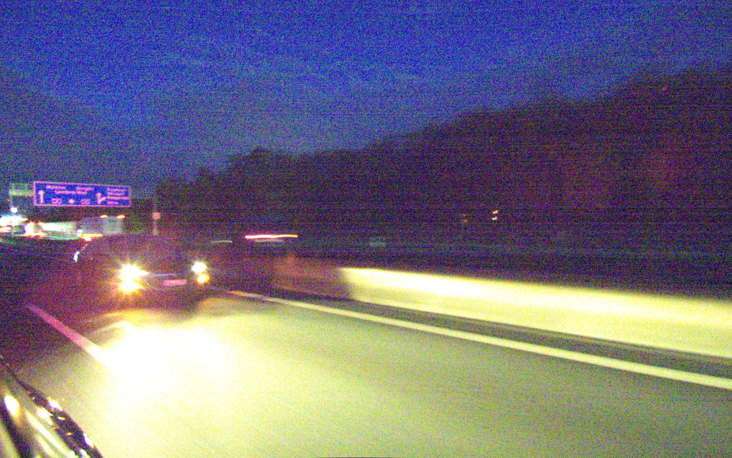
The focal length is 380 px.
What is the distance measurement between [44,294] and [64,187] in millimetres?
65398

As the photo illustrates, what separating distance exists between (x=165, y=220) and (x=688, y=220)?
72.9 metres

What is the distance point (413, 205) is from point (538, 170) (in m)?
10.8

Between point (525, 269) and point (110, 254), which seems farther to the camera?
point (110, 254)

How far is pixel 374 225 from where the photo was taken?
1536 inches

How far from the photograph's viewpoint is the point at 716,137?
891 inches

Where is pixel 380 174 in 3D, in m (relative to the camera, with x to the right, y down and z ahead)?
(2.06, -5.31, 38.99)

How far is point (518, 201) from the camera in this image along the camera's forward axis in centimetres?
2789

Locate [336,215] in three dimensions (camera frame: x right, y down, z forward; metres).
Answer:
(-2.69, -1.31, 42.46)

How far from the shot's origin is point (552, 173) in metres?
28.6

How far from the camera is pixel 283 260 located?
10.4 meters

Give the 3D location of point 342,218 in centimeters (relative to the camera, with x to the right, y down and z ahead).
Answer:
(-197, -95, 4201)

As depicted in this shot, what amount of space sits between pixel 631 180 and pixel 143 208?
83466 mm

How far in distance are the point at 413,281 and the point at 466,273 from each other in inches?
43.6

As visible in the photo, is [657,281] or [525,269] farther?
[525,269]

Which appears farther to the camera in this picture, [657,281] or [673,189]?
[673,189]

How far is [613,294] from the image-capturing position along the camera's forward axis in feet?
17.5

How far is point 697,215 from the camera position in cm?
2241

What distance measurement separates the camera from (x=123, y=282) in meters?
11.0

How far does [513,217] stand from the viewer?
2972cm

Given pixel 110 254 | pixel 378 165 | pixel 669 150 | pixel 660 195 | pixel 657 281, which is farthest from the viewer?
pixel 378 165

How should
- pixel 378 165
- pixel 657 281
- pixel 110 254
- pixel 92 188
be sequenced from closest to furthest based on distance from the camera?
pixel 657 281 → pixel 110 254 → pixel 378 165 → pixel 92 188

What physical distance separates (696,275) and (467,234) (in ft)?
86.5
